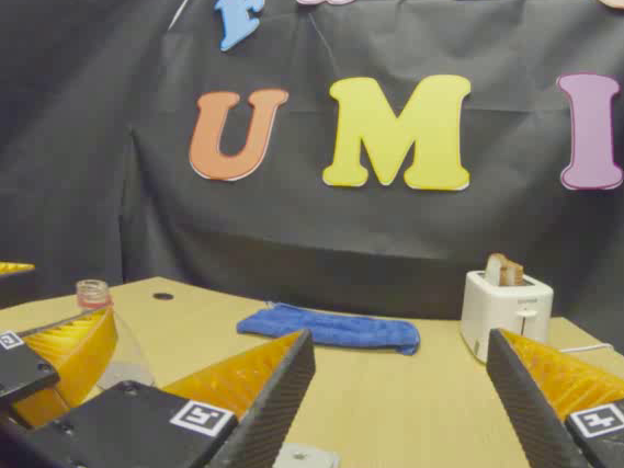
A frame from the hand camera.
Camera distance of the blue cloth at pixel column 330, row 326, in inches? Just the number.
27.3
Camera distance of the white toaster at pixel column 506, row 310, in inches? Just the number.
18.8
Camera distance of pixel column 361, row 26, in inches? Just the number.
31.0
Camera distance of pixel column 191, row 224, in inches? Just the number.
38.8
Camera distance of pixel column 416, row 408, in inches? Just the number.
16.3
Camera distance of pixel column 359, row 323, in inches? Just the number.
27.8
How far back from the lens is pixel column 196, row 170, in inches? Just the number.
39.0
